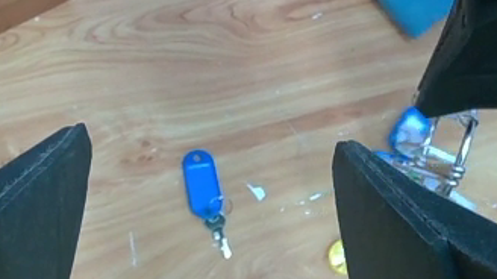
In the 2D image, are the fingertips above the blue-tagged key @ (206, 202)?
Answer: Yes.
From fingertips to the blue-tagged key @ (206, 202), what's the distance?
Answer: 25.8 cm.
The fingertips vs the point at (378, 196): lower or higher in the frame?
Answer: Higher.
